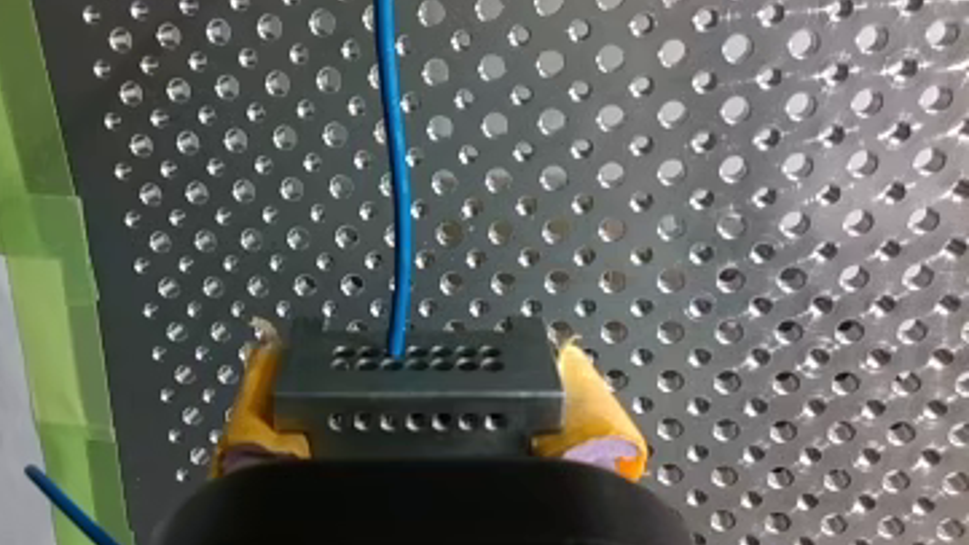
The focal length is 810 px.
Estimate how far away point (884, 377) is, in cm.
28.9
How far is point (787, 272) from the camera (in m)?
0.286
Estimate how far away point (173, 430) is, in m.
0.362
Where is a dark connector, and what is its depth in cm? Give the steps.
Location: (420, 369)
Edge pixels: (275, 389), (562, 389)
Span in the image = 562 - 275 = 287 px
Real span ~ 4.1 cm
Depth = focal length * real span / span in the image = 810 * 4.1 / 287 = 11.6 cm
